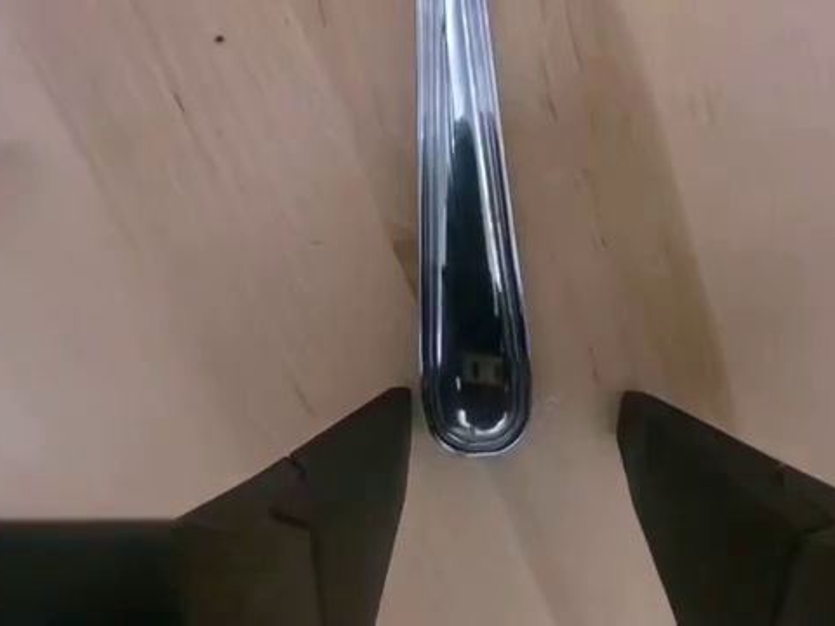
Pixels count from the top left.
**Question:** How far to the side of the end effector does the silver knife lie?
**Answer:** Left 0.5 in

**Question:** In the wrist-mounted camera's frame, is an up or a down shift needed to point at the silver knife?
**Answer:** Up

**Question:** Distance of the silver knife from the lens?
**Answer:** 4.0 in

